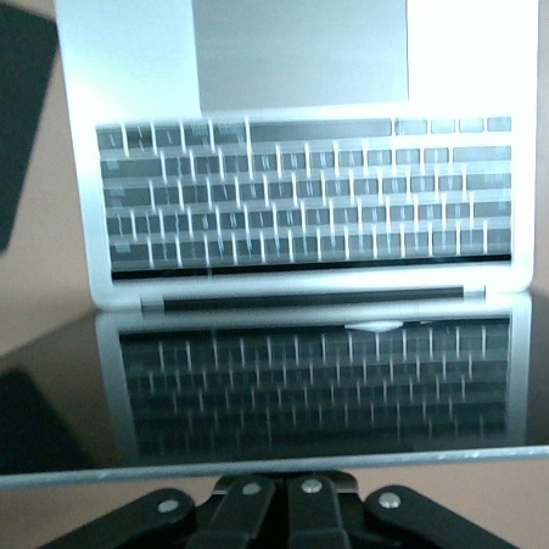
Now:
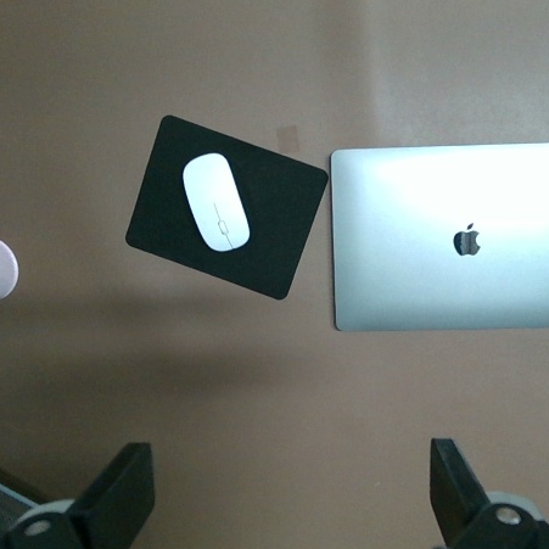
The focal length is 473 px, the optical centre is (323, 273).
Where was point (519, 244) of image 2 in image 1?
[401, 146]
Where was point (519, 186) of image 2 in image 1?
[397, 42]
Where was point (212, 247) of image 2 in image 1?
out of view
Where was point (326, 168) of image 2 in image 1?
[55, 13]
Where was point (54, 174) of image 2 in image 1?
out of view
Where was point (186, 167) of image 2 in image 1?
out of view
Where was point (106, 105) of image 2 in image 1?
out of view
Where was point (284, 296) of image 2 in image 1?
[0, 249]
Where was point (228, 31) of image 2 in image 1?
out of view
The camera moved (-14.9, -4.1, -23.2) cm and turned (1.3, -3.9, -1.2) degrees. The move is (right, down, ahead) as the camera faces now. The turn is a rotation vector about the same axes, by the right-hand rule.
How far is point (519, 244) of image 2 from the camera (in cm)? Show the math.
Same point in image 1: (401, 146)
Lens distortion: small
Corrected for the turn = (401, 146) rotated by (-1.3, 3.9, 1.2) degrees = (437, 158)
Parallax in y = 158 - 244 = -86 px
Pixels from centre = 158 - 273 = -115 px
Depth = (focal length * move down - pixels from centre * move ahead) / parallax = (473 * (-4.1) - (-115) * (-23.2)) / (-86) = (-1939.3 - 2668) / (-86) = -4607.3 / (-86) = 53.6 cm
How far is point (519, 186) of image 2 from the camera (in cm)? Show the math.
Same point in image 1: (397, 42)
Lens distortion: small
Corrected for the turn = (397, 42) rotated by (-1.3, 3.9, 1.2) degrees = (434, 54)
Parallax in y = 54 - 186 = -132 px
Pixels from centre = 54 - 273 = -219 px
Depth = (focal length * move down - pixels from centre * move ahead) / parallax = (473 * (-4.1) - (-219) * (-23.2)) / (-132) = (-1939.3 - 5080.8) / (-132) = -7020.1 / (-132) = 53.2 cm
